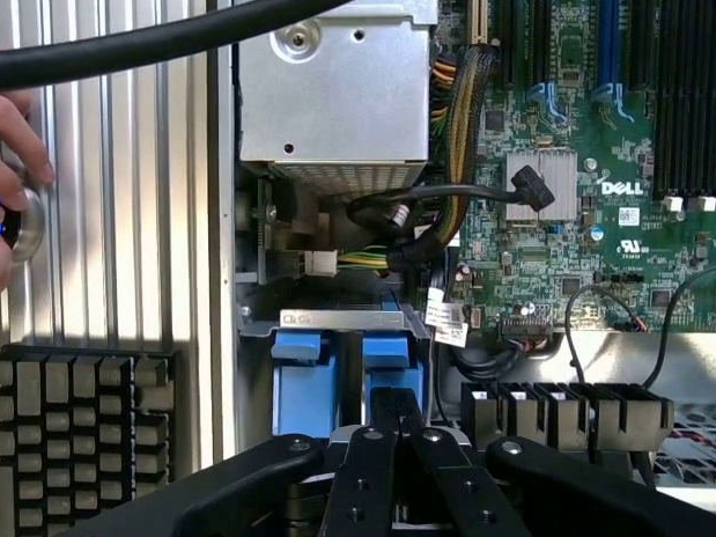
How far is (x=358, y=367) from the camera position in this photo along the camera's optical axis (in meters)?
0.183

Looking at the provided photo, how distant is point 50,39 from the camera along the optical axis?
0.321 m

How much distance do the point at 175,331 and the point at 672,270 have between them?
1.126 feet

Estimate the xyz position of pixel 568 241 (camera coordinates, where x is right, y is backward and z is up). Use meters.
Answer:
(0.138, -0.297, 0.018)

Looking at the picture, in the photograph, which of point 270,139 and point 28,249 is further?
point 28,249

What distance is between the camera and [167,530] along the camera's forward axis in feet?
0.247

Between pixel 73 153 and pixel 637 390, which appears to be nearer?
pixel 637 390

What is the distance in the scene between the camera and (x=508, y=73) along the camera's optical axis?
11.16 inches

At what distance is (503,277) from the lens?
0.982 feet

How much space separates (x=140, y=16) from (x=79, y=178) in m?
0.122

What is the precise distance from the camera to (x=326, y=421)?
16.6 cm

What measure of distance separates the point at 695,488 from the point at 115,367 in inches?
13.25

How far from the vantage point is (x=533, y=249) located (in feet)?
0.977

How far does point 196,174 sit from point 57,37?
0.138 meters

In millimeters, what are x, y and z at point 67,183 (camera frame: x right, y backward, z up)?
(-210, -326, 61)

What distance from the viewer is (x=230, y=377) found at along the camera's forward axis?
0.507 feet

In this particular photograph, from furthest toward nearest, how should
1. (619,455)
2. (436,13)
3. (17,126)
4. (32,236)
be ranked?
(32,236)
(17,126)
(619,455)
(436,13)

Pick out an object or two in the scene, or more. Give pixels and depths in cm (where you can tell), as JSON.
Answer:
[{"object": "thick black cable", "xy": [162, 44]}, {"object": "disk", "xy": [299, 379], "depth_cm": 16.5}, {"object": "table", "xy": [126, 258], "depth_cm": 32.8}, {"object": "grey box", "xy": [333, 85], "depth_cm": 14.9}, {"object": "motherboard", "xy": [566, 223], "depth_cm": 29.6}, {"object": "round metal knob", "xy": [23, 228], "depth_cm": 30.9}]
